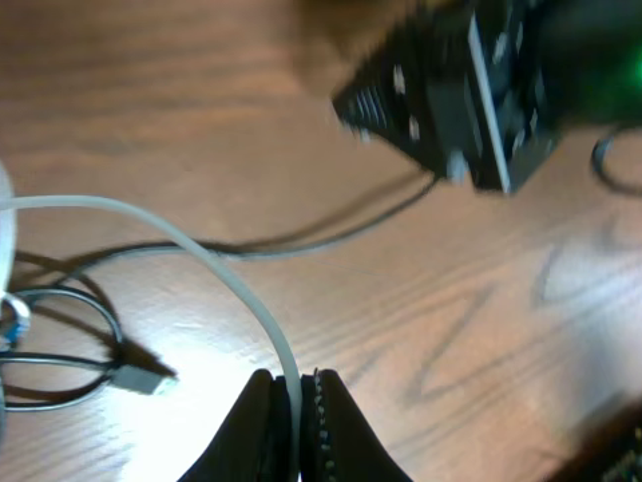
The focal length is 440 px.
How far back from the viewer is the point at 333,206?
0.936ft

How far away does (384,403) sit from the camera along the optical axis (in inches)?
12.31

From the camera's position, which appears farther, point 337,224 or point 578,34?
point 337,224

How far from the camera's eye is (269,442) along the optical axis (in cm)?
6.9

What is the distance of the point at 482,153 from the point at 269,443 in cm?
12.5

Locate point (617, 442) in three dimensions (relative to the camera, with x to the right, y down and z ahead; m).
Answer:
(0.282, 0.192, 0.427)

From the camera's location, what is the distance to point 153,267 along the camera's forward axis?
238 millimetres

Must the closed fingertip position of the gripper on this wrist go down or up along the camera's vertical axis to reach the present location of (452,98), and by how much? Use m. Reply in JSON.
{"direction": "up", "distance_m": 0.083}

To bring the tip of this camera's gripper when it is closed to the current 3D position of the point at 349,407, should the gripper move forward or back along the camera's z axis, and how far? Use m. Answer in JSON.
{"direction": "back", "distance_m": 0.020}

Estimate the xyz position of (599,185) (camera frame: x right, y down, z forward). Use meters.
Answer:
(0.247, -0.049, 0.398)

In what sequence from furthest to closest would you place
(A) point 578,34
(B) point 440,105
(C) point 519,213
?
(C) point 519,213 > (B) point 440,105 > (A) point 578,34

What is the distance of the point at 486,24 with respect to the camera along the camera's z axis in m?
0.14

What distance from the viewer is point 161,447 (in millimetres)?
246

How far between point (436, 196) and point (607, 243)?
7.92 inches

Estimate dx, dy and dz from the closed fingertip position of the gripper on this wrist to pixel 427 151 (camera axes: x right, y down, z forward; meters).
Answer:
(0.050, -0.071, 0.088)

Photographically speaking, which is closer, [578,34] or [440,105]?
[578,34]

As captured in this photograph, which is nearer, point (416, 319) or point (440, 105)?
point (440, 105)

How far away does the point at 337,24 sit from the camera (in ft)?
0.91

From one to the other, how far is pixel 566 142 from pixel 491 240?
0.11 m

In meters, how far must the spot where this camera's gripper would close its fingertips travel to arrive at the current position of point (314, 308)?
0.19

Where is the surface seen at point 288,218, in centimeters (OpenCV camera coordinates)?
(-2.1, -1.4, 27.2)

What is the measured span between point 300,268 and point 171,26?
15.9 centimetres

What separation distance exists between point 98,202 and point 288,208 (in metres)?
0.11

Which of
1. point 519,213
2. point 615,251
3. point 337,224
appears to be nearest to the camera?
point 337,224

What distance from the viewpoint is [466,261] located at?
1.105 ft

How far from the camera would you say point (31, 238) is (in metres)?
0.21

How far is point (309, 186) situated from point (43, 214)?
150 millimetres
